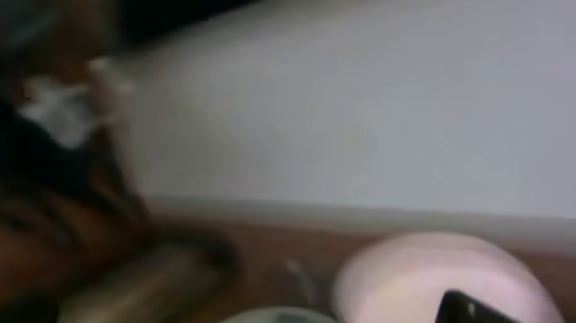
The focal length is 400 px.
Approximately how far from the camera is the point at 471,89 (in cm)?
57.7

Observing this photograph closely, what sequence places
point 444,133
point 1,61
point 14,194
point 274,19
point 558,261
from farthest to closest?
point 274,19 → point 444,133 → point 558,261 → point 14,194 → point 1,61

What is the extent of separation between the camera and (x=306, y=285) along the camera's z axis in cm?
55.3

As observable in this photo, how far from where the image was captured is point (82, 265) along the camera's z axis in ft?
2.456

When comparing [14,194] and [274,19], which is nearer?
[14,194]

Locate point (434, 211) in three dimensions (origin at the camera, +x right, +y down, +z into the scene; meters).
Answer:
(0.228, 0.079, 0.657)

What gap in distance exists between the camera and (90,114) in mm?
339

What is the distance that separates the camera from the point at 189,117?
2.977 ft

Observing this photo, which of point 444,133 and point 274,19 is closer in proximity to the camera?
point 444,133

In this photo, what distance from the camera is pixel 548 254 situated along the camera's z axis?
0.539 metres

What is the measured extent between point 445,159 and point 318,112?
220mm

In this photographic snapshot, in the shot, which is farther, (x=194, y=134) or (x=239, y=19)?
(x=194, y=134)

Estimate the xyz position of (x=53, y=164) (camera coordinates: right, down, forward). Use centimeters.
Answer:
(-18.8, 0.2, 30.2)

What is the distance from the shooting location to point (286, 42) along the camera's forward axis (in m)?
0.710

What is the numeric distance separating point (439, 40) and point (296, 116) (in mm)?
270

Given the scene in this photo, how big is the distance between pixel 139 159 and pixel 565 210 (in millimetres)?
928

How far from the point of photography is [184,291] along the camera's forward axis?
57.3 centimetres

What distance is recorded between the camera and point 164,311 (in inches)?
21.14

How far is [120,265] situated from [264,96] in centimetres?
40.9

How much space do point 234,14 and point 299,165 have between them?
12.31 inches

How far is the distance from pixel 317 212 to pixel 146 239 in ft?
1.199

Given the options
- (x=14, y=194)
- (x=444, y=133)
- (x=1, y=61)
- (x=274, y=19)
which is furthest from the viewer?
(x=274, y=19)

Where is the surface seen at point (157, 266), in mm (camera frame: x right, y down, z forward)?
(-221, 178, 654)
